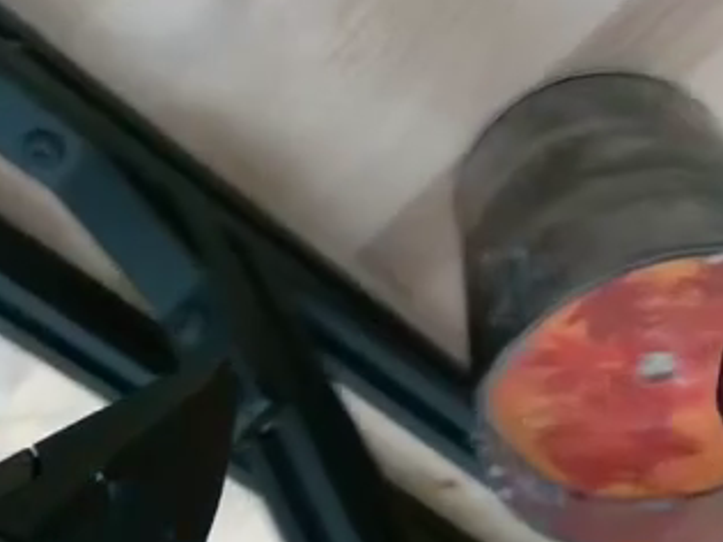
camera to pixel (646, 488) distance pls
Answer in centimeters. Reply in plain English.

Roughly 14.8 cm.

camera to pixel (24, 295) distance pls
Answer in centimeters. Reply in plain English.

Roughly 21.7 cm.

camera to pixel (673, 432) distance pls
Answer in centimeters. Reply in plain English.

Roughly 14.1 cm.

camera to pixel (207, 44) distance pls
Answer in centimeters. Reply in plain English.

Roughly 19.9 cm.

camera to pixel (141, 304) distance pls
Answer in centimeters. Reply in plain English.

Roughly 23.0 cm.

camera to pixel (313, 285) distance pls
Answer in centimeters. Reply in plain English.

Roughly 21.3 cm.

Depth estimate for pixel (154, 536), please. Answer in centimeters. Reply in plain English.

8.3 cm, roughly.

Not the pixel distance, the real one: how far is pixel (673, 432) from pixel (24, 295), in centimeters? Reply in plain English.

Around 17.5 cm, point to point.

